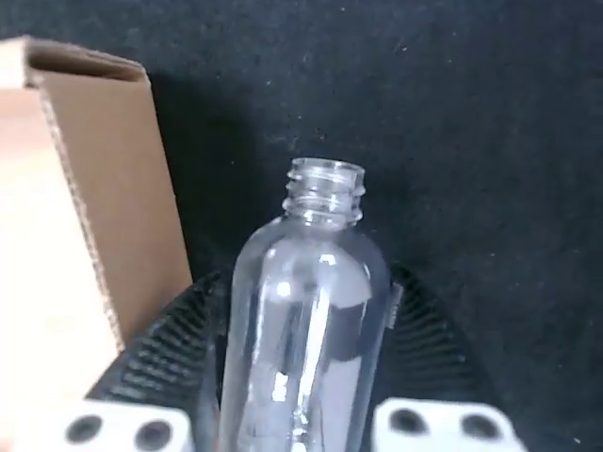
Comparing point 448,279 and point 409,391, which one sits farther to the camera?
point 448,279

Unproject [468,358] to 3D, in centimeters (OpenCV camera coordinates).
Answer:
(3.7, 2.9, 9.2)

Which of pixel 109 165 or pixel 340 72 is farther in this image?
pixel 340 72

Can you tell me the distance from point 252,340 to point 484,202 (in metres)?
0.074

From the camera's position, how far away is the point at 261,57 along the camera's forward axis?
11.6cm

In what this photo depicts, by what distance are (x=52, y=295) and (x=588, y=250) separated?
17.0 centimetres

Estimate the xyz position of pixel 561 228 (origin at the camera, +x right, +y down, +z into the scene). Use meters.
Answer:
(0.073, 0.002, 0.118)

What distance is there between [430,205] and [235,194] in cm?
5.7

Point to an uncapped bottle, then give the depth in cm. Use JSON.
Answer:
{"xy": [306, 312], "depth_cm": 10.9}

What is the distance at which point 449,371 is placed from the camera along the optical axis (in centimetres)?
8.9

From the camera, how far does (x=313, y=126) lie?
11.9 cm

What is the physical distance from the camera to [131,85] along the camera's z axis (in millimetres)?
109

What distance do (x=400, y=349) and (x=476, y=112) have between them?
0.064m

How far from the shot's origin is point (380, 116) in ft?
0.382

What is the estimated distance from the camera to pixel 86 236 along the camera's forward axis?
8.4cm

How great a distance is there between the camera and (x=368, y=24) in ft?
0.362

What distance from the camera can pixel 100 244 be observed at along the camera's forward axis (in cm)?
8.7
